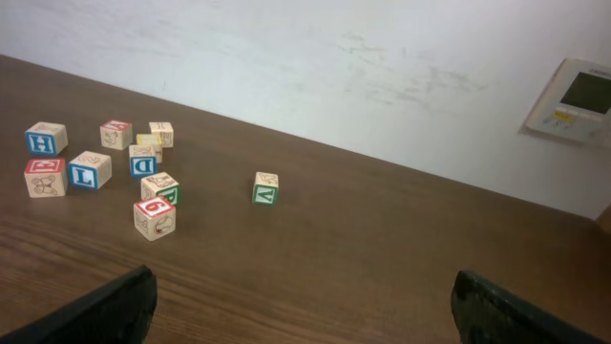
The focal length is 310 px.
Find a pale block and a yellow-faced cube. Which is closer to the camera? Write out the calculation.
Pale block: pixel (154, 210), depth ≈ 30.8 cm
Yellow-faced cube: pixel (145, 139), depth ≈ 42.0 cm
Depths: 30.8 < 42.0
Answer: pale block
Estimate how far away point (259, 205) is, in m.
0.403
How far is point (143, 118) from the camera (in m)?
0.537
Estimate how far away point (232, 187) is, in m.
0.425
